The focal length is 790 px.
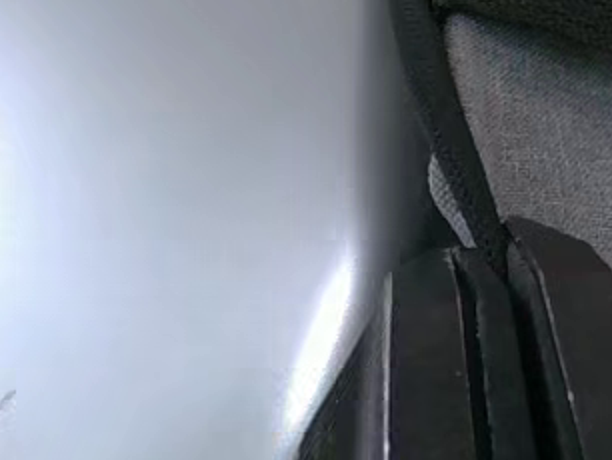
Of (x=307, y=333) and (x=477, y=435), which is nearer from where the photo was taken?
(x=477, y=435)

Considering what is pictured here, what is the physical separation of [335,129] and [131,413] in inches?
2.06

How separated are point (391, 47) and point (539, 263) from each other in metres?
0.07

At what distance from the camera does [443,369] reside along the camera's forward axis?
0.07m

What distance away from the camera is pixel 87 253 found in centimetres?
10.9

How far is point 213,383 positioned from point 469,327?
0.134ft

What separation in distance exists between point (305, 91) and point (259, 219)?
0.03m

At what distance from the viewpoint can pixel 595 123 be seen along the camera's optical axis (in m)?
0.12

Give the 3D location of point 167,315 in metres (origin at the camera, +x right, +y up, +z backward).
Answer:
(-0.018, -0.011, -0.105)

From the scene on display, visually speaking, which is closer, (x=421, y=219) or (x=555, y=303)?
(x=555, y=303)

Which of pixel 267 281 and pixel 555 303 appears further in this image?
pixel 267 281

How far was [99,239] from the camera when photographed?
4.34 inches

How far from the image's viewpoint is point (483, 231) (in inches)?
3.61

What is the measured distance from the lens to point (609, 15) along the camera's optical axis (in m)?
0.12

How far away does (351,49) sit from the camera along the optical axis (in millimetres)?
133

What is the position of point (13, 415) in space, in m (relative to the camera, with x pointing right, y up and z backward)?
(-0.034, -0.022, -0.098)

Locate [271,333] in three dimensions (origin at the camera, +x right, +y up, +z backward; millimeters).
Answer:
(-4, -13, -104)

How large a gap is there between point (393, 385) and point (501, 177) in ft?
0.17

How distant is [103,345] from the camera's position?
10.2 cm

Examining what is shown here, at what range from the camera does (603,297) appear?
0.07 meters

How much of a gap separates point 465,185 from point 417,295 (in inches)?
1.11
